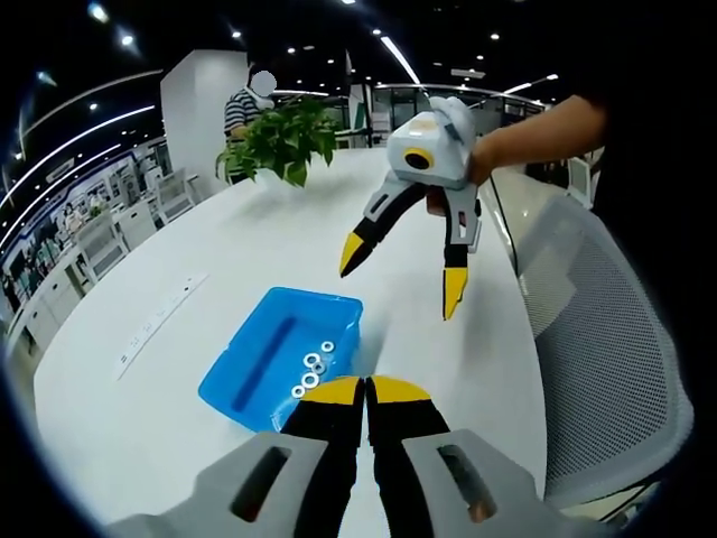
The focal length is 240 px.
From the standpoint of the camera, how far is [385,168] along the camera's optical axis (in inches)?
40.46

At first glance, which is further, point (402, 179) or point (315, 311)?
point (315, 311)

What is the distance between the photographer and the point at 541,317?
0.294 meters

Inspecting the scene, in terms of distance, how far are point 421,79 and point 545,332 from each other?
6157 mm

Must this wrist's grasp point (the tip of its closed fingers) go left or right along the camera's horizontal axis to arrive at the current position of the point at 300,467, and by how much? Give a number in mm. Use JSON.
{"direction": "left", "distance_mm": 19}

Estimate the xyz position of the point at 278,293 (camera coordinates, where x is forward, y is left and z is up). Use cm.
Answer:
(28.3, 10.7, -2.8)

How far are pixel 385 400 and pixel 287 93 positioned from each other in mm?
5532

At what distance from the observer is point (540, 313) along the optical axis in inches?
11.81

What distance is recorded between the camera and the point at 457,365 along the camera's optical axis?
235 mm

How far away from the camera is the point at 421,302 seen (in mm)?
324

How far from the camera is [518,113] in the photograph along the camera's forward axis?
3983mm

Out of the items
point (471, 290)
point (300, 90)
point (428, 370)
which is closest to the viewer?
point (428, 370)

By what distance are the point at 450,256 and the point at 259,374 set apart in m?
0.244

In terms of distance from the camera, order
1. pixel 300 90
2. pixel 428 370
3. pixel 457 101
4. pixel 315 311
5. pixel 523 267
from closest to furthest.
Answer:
pixel 457 101 → pixel 428 370 → pixel 315 311 → pixel 523 267 → pixel 300 90

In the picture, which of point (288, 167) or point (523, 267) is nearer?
point (523, 267)

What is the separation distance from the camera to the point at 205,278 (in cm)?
40.2

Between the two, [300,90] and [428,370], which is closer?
[428,370]

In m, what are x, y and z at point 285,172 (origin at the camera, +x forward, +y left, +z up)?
(0.604, 0.223, 0.279)

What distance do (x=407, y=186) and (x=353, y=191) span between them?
554 mm

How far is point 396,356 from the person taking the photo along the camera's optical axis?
25.5 centimetres

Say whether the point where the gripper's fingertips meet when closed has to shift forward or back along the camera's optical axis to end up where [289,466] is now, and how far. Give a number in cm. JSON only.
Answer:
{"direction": "back", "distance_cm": 7.3}

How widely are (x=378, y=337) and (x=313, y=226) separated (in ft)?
1.154

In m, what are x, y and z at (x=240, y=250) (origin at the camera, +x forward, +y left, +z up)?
(0.484, 0.279, 0.046)

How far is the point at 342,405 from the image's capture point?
0.081m

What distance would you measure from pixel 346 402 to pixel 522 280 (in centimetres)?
41.1

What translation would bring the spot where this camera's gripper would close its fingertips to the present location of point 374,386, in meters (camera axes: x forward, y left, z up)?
(-0.017, -0.001, 0.006)

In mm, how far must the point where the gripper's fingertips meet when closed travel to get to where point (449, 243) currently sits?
150
